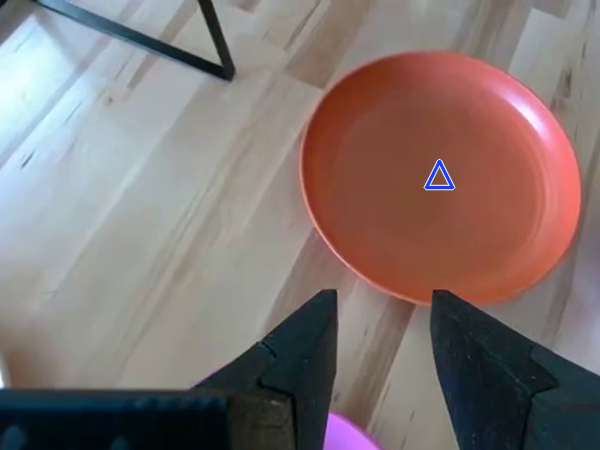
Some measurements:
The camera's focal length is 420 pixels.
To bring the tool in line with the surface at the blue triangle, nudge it right.
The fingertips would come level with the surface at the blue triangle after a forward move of twenty-two centimetres.
